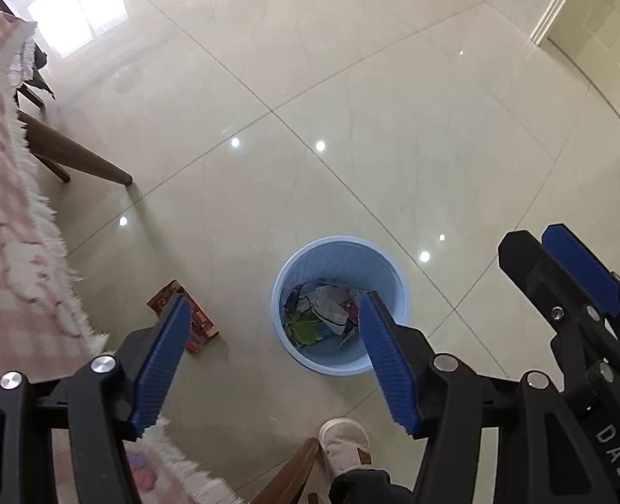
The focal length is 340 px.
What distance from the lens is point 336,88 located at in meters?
1.010

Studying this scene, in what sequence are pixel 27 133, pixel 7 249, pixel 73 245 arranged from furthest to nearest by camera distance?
pixel 73 245
pixel 27 133
pixel 7 249

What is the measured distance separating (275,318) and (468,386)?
499mm

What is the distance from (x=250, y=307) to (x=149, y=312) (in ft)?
0.850

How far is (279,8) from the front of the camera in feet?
3.675

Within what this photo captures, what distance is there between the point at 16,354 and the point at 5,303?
1.08 inches

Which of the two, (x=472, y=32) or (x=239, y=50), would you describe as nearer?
(x=239, y=50)

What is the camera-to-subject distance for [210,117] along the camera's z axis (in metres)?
0.936

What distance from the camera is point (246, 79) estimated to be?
0.991 metres

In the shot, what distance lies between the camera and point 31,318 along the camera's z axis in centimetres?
12.6

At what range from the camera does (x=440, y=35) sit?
116.7 cm

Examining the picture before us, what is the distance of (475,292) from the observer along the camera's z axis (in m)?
0.869

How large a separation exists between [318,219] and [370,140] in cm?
30.9

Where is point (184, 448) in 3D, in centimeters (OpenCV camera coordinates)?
(-29.2, 50.0, 68.7)

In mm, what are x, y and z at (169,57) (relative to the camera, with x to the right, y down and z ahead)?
(-506, -703, 997)

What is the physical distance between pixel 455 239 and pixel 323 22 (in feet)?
3.160

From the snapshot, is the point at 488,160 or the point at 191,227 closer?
the point at 191,227

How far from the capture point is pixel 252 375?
2.493ft

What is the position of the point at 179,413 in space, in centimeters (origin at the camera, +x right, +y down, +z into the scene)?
(-30.3, 40.5, 71.1)

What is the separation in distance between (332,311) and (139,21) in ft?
4.568

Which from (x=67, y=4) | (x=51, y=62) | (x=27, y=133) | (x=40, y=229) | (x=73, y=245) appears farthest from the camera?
(x=67, y=4)

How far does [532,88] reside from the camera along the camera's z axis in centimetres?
115.0

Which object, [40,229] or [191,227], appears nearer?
[40,229]
